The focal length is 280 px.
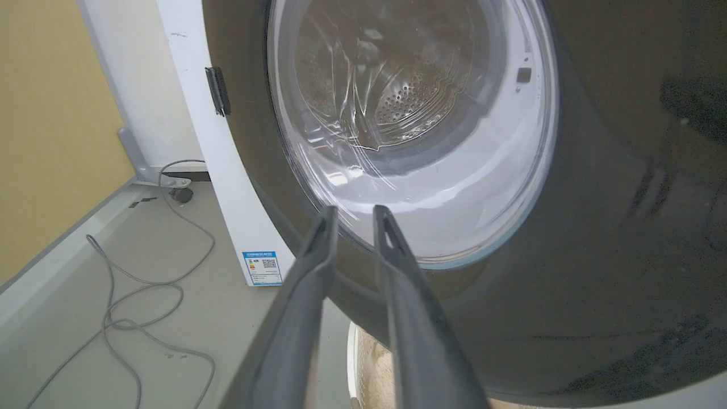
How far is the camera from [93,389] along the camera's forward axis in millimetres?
490

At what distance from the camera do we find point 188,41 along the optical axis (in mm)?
357

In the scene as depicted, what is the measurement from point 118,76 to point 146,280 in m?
0.659

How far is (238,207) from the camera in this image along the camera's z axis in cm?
51.7

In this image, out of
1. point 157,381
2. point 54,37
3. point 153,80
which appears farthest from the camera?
point 153,80

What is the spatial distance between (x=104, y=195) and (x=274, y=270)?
0.686 m

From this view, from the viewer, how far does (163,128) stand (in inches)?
38.08

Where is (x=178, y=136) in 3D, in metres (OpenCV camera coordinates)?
(-0.650, -0.219, 0.987)

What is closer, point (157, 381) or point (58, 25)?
point (157, 381)

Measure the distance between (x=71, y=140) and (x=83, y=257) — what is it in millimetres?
338

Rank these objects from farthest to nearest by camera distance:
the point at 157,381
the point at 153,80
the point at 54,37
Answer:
the point at 153,80, the point at 54,37, the point at 157,381

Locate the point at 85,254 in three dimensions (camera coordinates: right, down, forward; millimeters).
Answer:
(-801, 167, 783)

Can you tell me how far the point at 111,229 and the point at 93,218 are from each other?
0.203 feet

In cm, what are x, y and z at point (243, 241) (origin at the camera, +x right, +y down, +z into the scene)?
(-23.7, 9.0, 56.7)

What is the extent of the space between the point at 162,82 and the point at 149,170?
32.1 centimetres

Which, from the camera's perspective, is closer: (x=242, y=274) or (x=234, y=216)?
(x=234, y=216)

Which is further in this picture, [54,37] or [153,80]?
[153,80]

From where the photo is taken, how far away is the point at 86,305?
2.108 feet

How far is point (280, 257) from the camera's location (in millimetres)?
594

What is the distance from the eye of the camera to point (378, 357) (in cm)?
45.3

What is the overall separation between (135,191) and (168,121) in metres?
0.290

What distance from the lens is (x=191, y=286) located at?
0.689 metres

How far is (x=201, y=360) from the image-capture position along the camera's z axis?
0.540 meters
